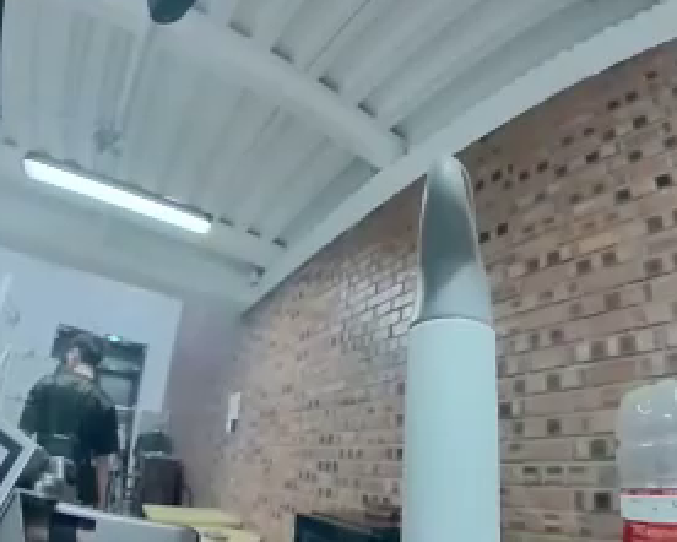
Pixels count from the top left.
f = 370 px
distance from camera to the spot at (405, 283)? Around 1.633 meters
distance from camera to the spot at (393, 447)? Around 1.297 meters
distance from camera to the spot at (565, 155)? Around 1.131 meters
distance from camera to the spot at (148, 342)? Around 4.653 meters
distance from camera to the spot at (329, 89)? Around 2.119 meters
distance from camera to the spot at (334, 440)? Around 1.668 meters
